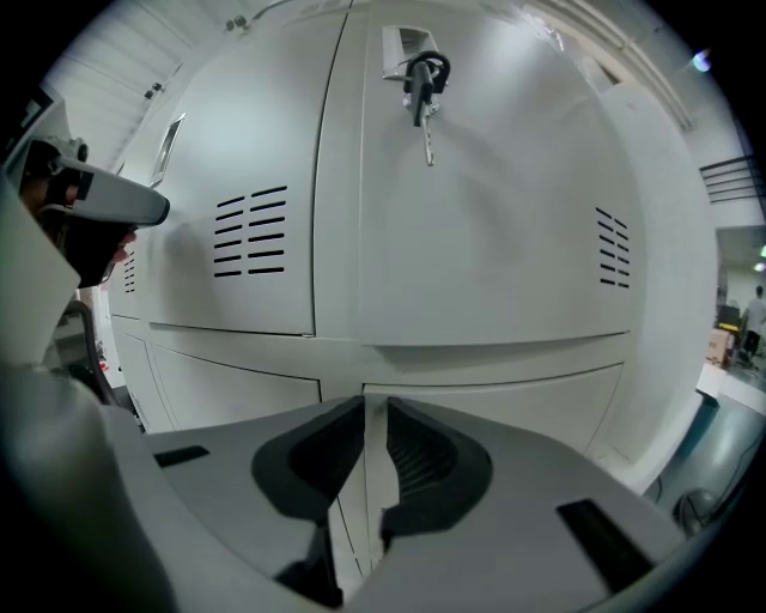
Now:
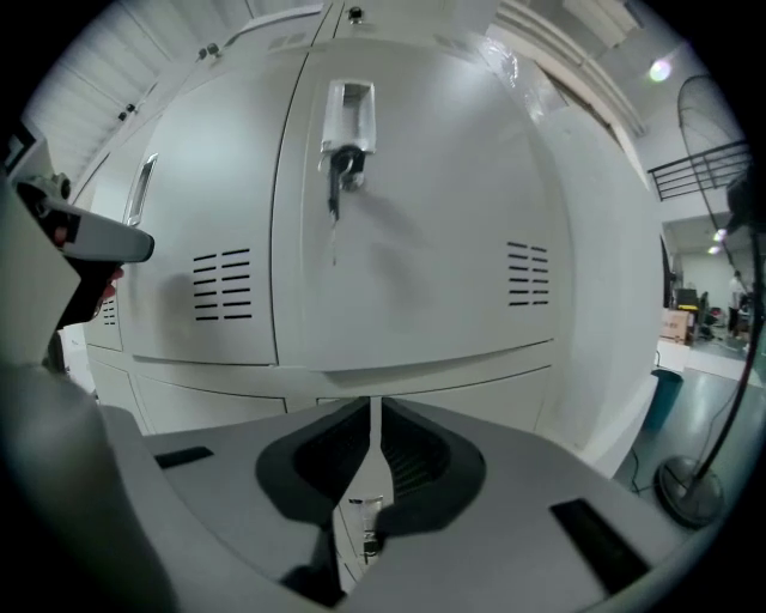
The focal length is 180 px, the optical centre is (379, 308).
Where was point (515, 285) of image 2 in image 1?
[604, 259]
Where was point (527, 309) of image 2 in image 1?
[613, 290]
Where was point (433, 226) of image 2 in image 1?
[526, 170]
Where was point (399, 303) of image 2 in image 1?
[488, 258]
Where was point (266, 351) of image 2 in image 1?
[300, 316]
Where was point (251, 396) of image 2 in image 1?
[276, 375]
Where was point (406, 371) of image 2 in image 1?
[483, 354]
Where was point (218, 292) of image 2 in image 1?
[243, 241]
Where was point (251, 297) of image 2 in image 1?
[285, 244]
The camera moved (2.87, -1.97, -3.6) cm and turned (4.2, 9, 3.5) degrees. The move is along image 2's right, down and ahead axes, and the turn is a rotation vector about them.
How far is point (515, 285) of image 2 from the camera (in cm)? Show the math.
Same point in image 1: (604, 259)
Lens distortion: too large to triangulate
Estimated depth ~ 14.4 cm
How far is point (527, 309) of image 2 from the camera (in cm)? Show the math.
Same point in image 1: (613, 290)
Lens distortion: too large to triangulate
Estimated depth ~ 14.9 cm
